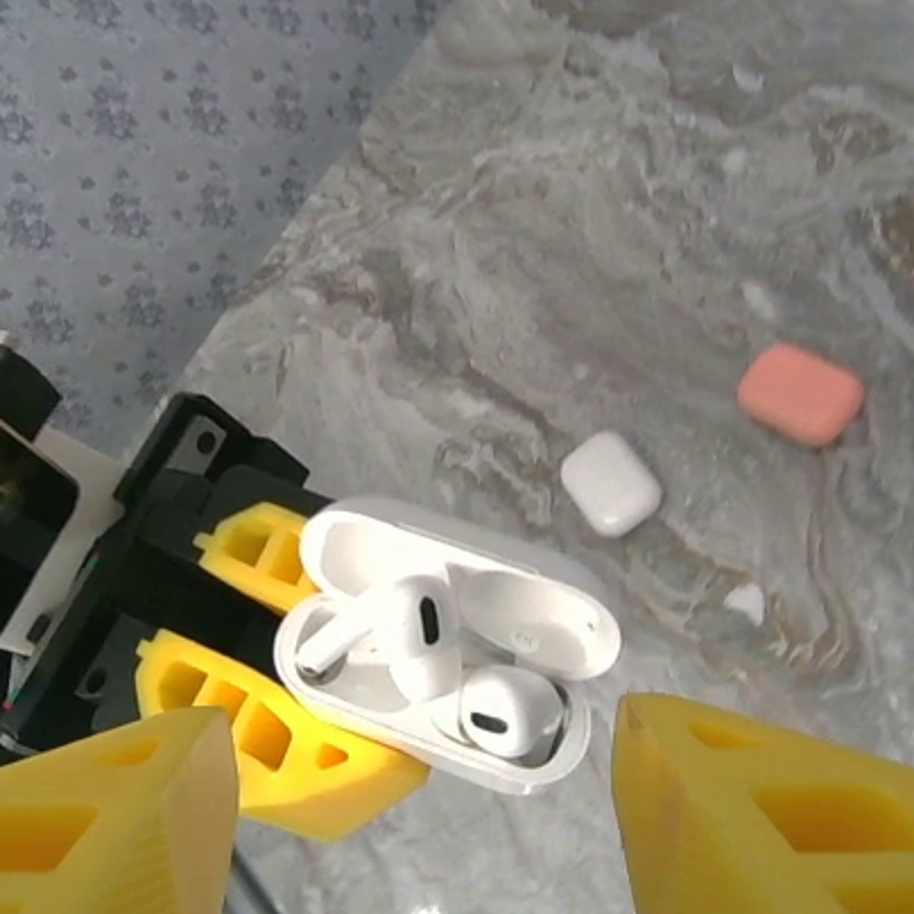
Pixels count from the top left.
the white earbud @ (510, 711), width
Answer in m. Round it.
The span of the white earbud @ (510, 711) from edge to edge is 0.02 meters.
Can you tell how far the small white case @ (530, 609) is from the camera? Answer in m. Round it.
The small white case @ (530, 609) is at a depth of 0.15 meters.
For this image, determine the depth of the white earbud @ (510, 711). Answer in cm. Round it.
The white earbud @ (510, 711) appears at a camera distance of 14 centimeters.
